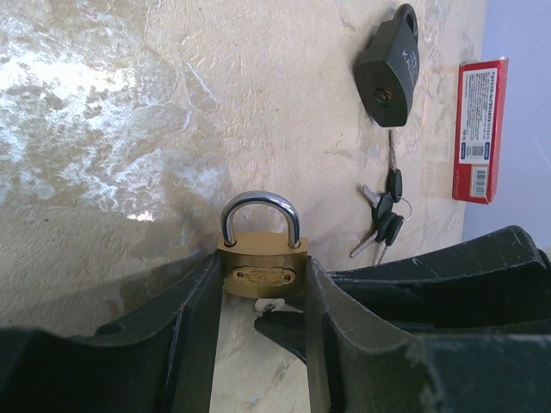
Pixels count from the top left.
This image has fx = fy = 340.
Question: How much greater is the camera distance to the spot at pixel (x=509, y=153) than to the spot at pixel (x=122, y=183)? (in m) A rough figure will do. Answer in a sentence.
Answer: The camera's distance to the spot at pixel (x=509, y=153) is greater than its distance to the spot at pixel (x=122, y=183) by 0.44 metres.

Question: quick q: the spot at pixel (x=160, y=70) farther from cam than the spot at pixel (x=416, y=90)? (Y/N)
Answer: N

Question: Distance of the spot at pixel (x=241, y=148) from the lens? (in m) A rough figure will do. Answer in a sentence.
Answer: Looking through the camera, the spot at pixel (x=241, y=148) is about 0.15 metres away.

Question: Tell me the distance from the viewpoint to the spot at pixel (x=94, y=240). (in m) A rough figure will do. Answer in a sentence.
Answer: The camera sees the spot at pixel (x=94, y=240) at a depth of 0.11 metres.

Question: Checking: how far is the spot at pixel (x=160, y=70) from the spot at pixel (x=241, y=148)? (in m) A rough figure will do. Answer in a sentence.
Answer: The spot at pixel (x=160, y=70) and the spot at pixel (x=241, y=148) are 0.05 metres apart.

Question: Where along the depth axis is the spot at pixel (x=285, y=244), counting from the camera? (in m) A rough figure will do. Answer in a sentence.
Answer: The camera is separated from the spot at pixel (x=285, y=244) by 0.14 metres.

